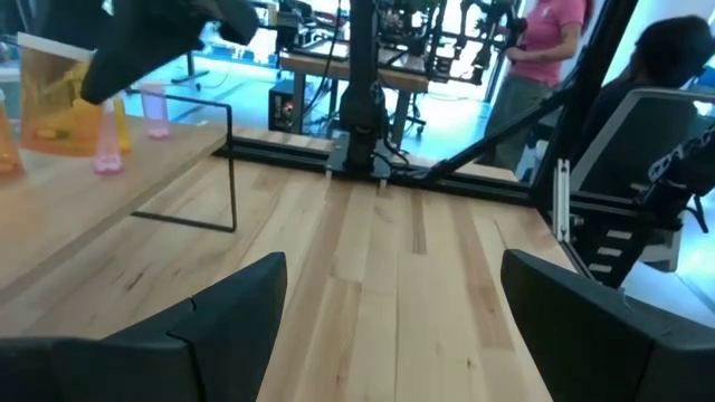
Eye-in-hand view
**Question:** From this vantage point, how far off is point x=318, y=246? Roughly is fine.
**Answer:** It's roughly 20 inches from the lens.

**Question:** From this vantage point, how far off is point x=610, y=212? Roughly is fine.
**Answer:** It's roughly 28 inches from the lens.

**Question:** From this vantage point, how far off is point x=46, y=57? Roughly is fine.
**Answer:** It's roughly 9 inches from the lens.

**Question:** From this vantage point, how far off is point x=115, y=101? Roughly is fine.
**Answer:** It's roughly 13 inches from the lens.

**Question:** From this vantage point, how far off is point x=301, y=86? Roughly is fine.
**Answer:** It's roughly 80 inches from the lens.

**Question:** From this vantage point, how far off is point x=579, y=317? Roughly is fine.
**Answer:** It's roughly 3 inches from the lens.

